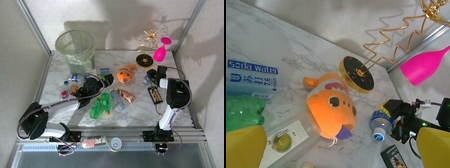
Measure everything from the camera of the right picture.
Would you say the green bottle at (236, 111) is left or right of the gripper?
left
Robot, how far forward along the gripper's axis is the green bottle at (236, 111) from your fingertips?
3.4in
